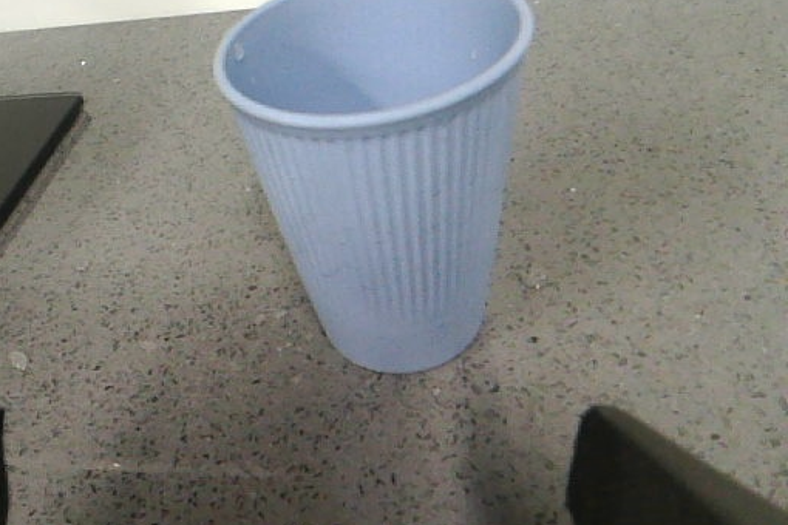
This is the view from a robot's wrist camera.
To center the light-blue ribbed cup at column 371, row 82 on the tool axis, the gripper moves 25 mm right and 39 mm up.
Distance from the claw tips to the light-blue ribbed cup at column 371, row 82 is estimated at 154 mm.
